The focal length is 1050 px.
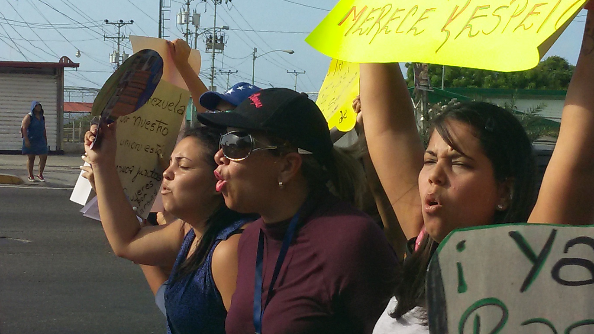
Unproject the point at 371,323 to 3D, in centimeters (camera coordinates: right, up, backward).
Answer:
(18, -38, -257)

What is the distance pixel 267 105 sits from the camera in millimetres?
2850

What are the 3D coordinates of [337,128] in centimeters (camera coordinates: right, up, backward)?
(15, 14, -387)

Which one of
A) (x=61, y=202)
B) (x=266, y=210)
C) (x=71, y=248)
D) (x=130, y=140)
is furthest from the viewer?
(x=61, y=202)

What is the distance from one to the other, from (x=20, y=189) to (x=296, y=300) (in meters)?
18.6

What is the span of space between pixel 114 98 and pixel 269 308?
1097mm

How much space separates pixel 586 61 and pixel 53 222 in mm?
13433

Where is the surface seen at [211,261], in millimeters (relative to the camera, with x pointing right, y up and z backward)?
(-247, -271, -3049)

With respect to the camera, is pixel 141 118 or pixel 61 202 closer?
pixel 141 118

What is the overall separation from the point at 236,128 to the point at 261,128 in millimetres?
80

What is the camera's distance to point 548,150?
12.7 m

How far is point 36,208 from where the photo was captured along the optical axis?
16471mm

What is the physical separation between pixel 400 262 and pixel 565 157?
0.65 meters

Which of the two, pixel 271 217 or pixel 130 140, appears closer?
pixel 271 217

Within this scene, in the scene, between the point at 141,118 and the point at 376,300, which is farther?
the point at 141,118

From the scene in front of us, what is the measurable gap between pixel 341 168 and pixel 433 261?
4.46ft

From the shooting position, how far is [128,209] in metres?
3.51

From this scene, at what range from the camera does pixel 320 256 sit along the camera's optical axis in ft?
8.55

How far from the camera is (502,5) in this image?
6.69 feet

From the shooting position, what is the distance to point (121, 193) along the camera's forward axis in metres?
3.51

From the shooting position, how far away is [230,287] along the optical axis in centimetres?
292

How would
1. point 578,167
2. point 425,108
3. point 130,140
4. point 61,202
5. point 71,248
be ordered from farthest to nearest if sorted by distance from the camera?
1. point 61,202
2. point 71,248
3. point 425,108
4. point 130,140
5. point 578,167

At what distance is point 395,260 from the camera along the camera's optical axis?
266cm
